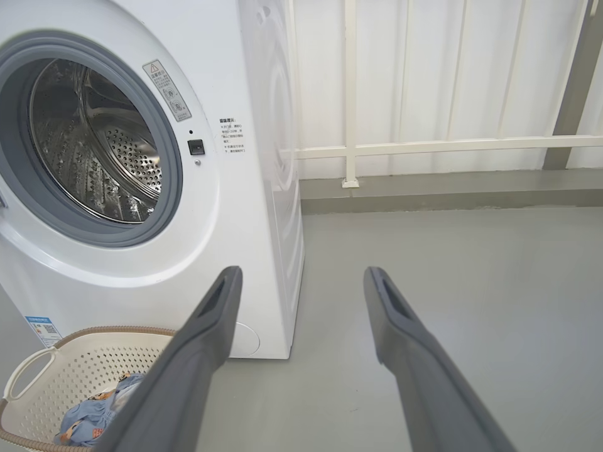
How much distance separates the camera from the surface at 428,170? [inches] around 52.6 in
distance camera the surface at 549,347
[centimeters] around 60.2 cm
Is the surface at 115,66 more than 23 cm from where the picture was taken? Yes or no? yes
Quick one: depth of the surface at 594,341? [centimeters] around 60.4 cm
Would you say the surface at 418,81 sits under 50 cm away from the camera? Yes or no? no
